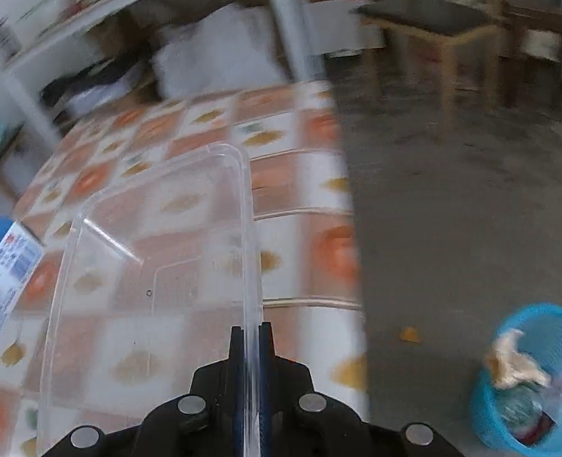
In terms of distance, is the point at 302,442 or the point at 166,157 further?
the point at 166,157

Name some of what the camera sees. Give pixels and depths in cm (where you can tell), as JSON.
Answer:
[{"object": "clear rectangular plastic container", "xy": [151, 286]}, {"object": "grey floor", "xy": [476, 230], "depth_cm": 83.5}]

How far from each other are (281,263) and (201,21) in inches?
57.25

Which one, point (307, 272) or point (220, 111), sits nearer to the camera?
point (307, 272)

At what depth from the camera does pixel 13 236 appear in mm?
171

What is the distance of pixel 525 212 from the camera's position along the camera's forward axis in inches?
32.63

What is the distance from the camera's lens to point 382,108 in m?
1.30

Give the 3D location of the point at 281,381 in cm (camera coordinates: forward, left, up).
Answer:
(8.6, -0.1, -4.1)

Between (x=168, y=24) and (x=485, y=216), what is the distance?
1.77 meters

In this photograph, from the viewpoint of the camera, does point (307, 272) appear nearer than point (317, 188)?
Yes

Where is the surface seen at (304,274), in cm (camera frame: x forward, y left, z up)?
(29.3, -2.0, -3.9)

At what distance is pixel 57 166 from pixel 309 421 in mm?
733

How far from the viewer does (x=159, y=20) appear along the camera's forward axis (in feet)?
6.28

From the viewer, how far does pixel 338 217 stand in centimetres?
33.0

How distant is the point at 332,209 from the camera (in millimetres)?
337

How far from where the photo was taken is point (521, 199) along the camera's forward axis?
33.86 inches

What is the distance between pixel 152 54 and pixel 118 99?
29.7 centimetres

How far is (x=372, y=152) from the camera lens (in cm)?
113.3
